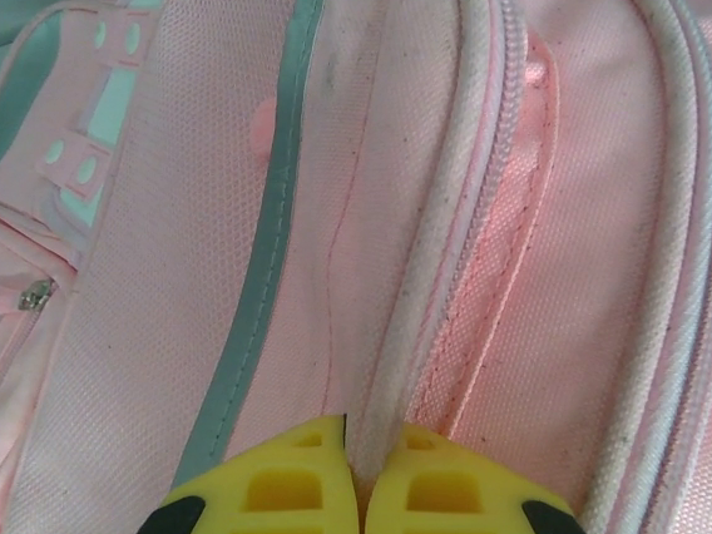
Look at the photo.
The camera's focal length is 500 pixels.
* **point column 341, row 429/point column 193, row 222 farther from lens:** point column 193, row 222
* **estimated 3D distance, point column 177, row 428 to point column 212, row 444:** 14 mm
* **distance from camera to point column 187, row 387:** 130 mm
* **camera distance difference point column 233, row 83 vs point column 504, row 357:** 38 mm
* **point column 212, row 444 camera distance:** 121 mm
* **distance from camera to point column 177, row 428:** 129 mm
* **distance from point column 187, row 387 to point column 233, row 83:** 83 mm
